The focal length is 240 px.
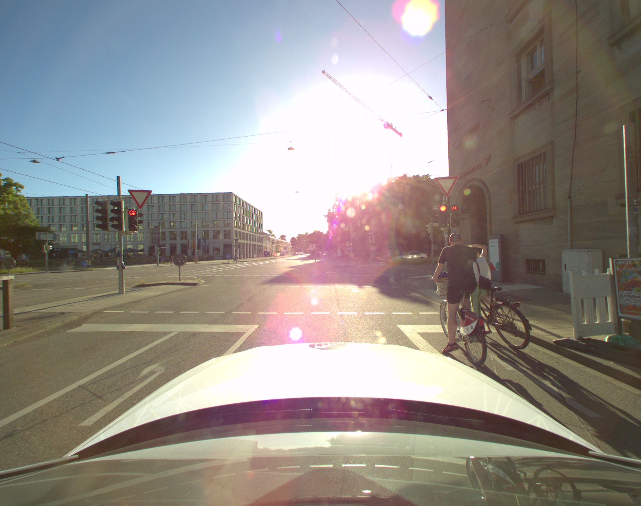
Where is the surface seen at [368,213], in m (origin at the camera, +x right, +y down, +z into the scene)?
(8.38, -7.26, 46.22)

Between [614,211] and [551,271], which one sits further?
[551,271]

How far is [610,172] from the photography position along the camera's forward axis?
6.25 meters

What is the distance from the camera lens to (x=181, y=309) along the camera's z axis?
21.8ft

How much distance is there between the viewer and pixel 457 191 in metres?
13.7

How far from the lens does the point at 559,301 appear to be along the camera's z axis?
6246 mm

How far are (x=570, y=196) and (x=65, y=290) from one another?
2001 centimetres

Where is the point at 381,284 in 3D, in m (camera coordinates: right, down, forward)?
(2.81, 1.60, 11.89)

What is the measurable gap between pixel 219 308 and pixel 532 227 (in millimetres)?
10959

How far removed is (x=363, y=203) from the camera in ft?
150

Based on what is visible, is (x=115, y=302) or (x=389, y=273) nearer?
(x=115, y=302)

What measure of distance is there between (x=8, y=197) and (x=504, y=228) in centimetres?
6598

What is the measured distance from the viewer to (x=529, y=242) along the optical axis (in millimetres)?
8829

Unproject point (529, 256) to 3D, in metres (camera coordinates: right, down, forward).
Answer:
(7.55, 0.17, 8.84)

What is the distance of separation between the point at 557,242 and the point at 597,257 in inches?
53.9

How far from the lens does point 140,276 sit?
60.4 feet

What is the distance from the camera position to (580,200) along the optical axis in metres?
7.01

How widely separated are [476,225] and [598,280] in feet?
36.4

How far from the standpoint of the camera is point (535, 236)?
8583 mm

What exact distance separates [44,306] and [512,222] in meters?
16.5

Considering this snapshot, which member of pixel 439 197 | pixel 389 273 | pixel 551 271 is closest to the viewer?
pixel 551 271

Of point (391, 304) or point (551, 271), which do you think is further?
point (551, 271)

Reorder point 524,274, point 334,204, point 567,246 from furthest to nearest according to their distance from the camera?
point 334,204
point 524,274
point 567,246
